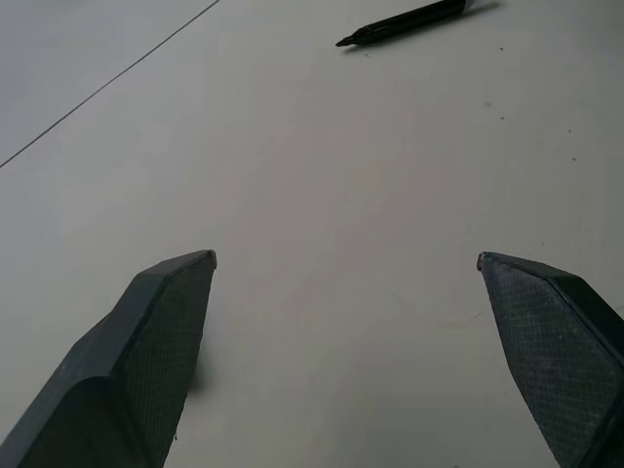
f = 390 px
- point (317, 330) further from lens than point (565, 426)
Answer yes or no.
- yes
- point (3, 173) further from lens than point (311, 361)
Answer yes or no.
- yes
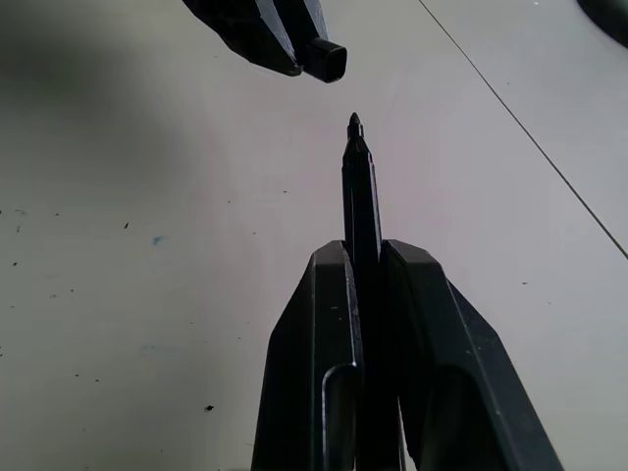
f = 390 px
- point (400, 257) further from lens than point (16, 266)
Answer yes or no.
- no
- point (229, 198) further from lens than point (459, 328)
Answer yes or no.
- yes
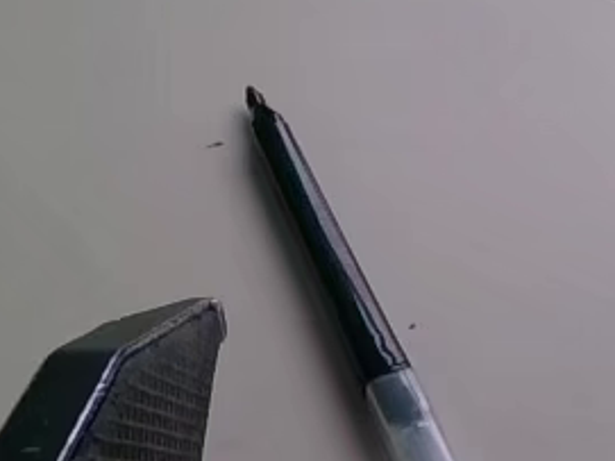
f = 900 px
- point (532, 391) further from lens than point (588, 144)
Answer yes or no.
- no
